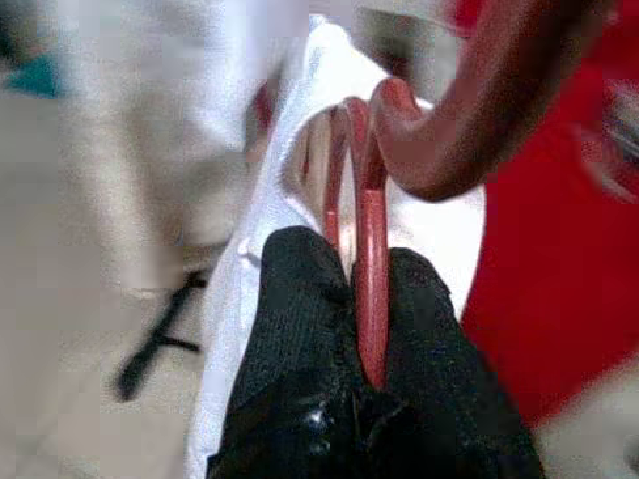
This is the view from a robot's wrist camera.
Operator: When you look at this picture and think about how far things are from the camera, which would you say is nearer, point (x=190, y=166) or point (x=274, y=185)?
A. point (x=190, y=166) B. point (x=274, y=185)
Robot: B.
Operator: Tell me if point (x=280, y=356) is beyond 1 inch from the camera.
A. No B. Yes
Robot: B.
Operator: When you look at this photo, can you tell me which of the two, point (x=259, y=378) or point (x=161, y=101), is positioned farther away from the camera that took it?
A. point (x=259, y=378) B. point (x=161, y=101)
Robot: B.
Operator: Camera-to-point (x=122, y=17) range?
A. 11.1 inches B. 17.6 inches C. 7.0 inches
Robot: B.
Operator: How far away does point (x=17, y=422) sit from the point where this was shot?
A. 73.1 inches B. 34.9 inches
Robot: B.
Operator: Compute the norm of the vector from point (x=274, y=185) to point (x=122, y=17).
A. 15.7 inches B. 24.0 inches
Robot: A.
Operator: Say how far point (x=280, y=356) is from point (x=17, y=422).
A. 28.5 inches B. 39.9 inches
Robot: B.
